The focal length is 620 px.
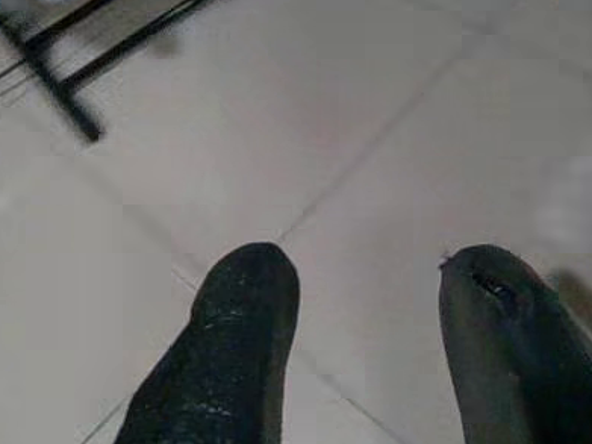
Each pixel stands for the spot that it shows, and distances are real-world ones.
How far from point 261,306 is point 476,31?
0.93 meters

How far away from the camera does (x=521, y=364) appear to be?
67 millimetres

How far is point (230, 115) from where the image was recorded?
0.90 m

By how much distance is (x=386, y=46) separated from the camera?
92.2cm

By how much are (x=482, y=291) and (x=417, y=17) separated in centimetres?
93.9

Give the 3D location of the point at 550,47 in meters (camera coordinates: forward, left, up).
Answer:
(0.878, -0.371, 0.253)

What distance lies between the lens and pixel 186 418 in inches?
2.37

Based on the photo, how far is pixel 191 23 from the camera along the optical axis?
1.00 meters

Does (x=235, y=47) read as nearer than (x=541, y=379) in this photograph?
No

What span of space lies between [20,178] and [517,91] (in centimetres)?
72.0

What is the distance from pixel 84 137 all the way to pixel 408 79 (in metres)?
0.48

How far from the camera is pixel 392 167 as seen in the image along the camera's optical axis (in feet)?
2.70

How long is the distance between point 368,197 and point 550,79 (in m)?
0.32

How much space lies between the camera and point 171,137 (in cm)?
89.1

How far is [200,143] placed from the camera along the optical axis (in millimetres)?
878

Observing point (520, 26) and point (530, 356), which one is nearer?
point (530, 356)

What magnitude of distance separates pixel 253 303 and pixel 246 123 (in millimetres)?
826

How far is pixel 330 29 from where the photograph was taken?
3.129 ft

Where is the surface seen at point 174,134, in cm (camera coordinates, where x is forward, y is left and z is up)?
(89.2, 17.4, 12.5)

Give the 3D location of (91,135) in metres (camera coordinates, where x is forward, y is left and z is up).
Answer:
(0.900, 0.297, 0.124)

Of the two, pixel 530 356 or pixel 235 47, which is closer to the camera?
pixel 530 356
